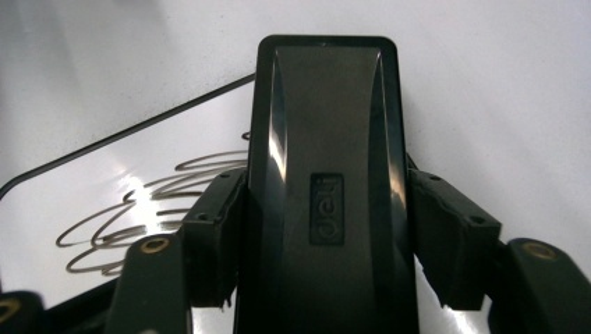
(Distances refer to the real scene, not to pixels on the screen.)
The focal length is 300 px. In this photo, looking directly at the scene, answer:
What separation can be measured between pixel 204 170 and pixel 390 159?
0.240 feet

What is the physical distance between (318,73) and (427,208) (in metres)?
0.048

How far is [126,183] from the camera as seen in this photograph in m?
0.120

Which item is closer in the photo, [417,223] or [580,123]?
[417,223]

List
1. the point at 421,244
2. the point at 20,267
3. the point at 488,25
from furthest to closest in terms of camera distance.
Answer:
1. the point at 488,25
2. the point at 20,267
3. the point at 421,244

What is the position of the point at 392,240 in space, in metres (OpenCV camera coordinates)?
(0.025, 0.019, 0.078)

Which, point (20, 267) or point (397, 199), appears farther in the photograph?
point (20, 267)

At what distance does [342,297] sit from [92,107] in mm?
132

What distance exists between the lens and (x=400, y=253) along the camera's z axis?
0.077 meters

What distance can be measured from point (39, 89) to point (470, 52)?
0.657ft

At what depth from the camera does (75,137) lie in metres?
0.130

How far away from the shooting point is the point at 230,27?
0.484 feet

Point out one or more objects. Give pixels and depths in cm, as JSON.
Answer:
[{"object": "black eraser", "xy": [324, 159], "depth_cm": 8.3}]

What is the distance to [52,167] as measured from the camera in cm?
12.5

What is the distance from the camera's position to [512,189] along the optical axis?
0.119 meters

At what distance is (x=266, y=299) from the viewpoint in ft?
0.251

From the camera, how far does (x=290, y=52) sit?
0.302ft

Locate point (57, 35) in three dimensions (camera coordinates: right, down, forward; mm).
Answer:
(-116, -65, 148)
